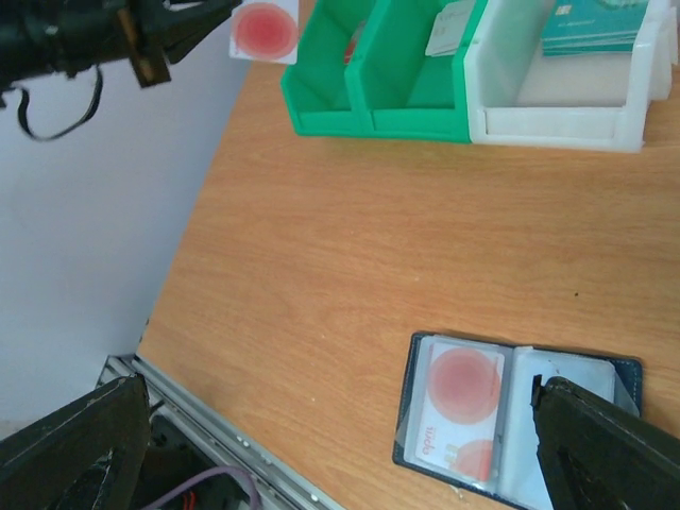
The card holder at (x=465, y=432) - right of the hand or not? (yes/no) yes
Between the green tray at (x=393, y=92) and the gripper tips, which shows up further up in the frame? the green tray at (x=393, y=92)
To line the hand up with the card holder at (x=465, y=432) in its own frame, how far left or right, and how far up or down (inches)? right: 3.5 inches / down: 6.6 inches
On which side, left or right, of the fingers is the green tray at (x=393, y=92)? right
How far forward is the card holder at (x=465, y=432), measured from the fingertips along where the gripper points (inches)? around 5.4 inches
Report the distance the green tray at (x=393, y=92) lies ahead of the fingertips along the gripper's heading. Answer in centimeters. around 38.6 centimeters
